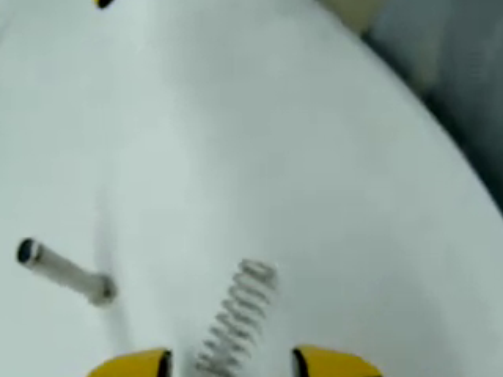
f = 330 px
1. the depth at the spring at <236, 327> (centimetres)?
roughly 13.6 cm
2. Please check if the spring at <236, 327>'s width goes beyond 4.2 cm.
no
